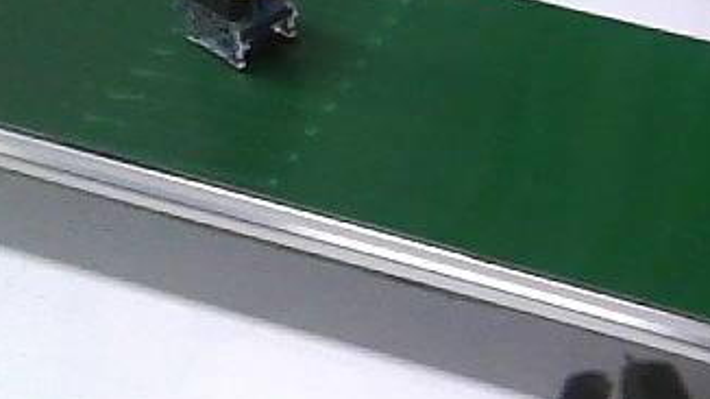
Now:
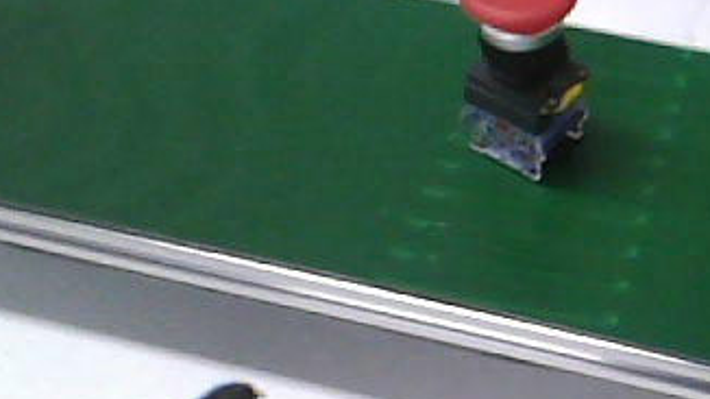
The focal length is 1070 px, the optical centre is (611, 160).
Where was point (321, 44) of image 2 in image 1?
[361, 19]
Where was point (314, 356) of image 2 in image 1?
[338, 313]
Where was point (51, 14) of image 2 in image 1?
out of view
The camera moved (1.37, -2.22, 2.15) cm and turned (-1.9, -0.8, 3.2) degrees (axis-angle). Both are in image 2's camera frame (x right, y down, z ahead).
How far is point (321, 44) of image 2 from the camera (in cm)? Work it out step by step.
In image 1: (361, 19)
Lens distortion: small
Corrected for the turn = (361, 19) rotated by (1.9, 0.8, -3.2) degrees = (367, -3)
Shift in y = -3 - 44 = -47 px
Pixels from centre = -3 - 160 = -163 px
Depth = (focal length * move down - pixels from centre * move ahead) / shift = (1070 * (-2.22) - (-163) * 2.15) / (-47) = (-2375.4 - (-350.45)) / (-47) = -2024.95 / (-47) = 43.1 cm
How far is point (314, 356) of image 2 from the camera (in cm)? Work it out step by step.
In image 1: (338, 313)
Lens distortion: small
Corrected for the turn = (338, 313) rotated by (1.9, 0.8, -3.2) degrees = (363, 291)
Shift in y = 291 - 356 = -65 px
Pixels from centre = 291 - 160 = 131 px
Depth = (focal length * move down - pixels from centre * move ahead) / shift = (1070 * (-2.22) - 131 * 2.15) / (-65) = (-2375.4 - 281.65) / (-65) = -2657.05 / (-65) = 40.9 cm
